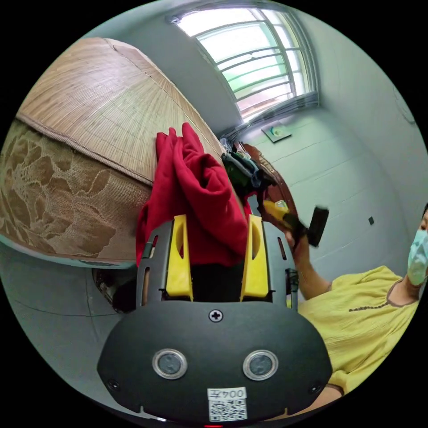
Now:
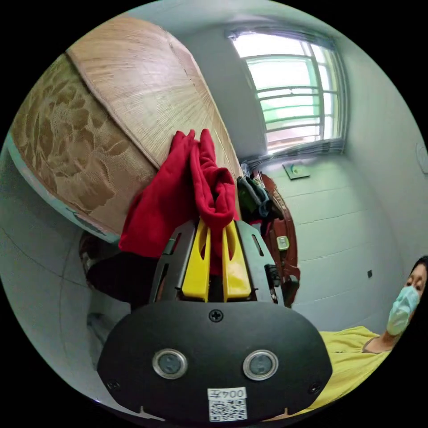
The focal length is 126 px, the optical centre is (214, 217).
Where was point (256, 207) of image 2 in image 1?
[248, 180]
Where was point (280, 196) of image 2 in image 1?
[267, 161]
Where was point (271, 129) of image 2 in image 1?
[240, 97]
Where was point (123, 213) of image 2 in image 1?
[130, 242]
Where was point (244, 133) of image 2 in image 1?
[214, 109]
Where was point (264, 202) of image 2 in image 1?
[254, 172]
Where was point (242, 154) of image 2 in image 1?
[218, 129]
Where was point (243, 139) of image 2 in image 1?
[215, 114]
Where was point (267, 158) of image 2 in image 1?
[244, 127]
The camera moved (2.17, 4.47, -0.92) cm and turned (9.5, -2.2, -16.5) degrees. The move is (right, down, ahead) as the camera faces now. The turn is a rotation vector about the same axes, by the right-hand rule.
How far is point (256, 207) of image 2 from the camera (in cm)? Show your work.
In image 1: (248, 180)
Lens distortion: small
With the camera's turn undone = (248, 180) rotated by (-9.5, 2.2, 16.5) degrees = (258, 213)
Disparity in y = 213 - 207 = 6 px, too small to triangulate
Depth ≈ 132.2 cm
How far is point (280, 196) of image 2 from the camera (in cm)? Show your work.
In image 1: (267, 161)
Lens distortion: too large to triangulate
Depth ≈ 220.9 cm
